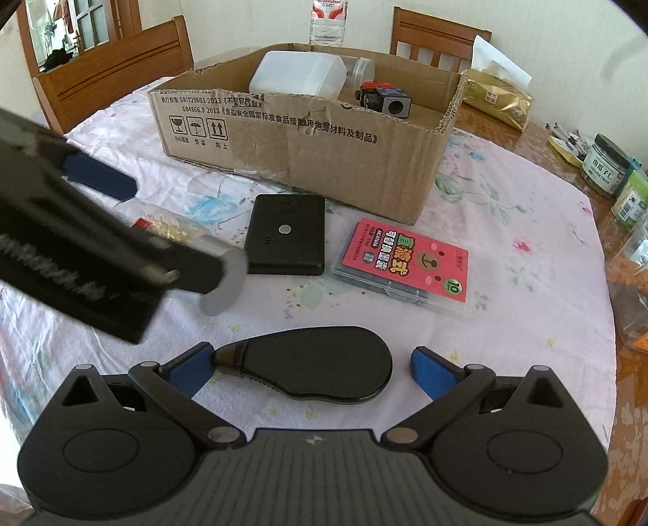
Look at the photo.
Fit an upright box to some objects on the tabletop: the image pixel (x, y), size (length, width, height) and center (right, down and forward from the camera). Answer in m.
black oval case: [338, 365], [0.082, 0.035, 0.017], [-0.009, 0.047, 0.137] m

